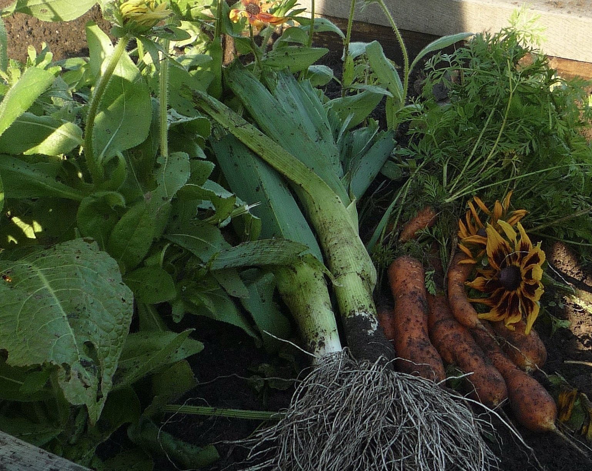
Any idea how wide the soil-covered leek stem at (326, 227) is, in inches? Format: JSON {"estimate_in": 1.6}
What gripper opening do I need for the rudbeckia flower at (510, 276), in inches? Format: JSON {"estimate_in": 4.5}
distance camera the soil-covered leek stem at (326, 227)
Report lengths in inches. Format: JSON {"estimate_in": 36.7}
Compute the norm of the vector from the soil-covered leek stem at (326, 227) to the carrot with soil at (412, 321). Report lengths in inches. Format: JSON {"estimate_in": 5.6}
Set the gripper width for the carrot with soil at (412, 321): how wide is it, in inches? Format: JSON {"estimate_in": 1.5}
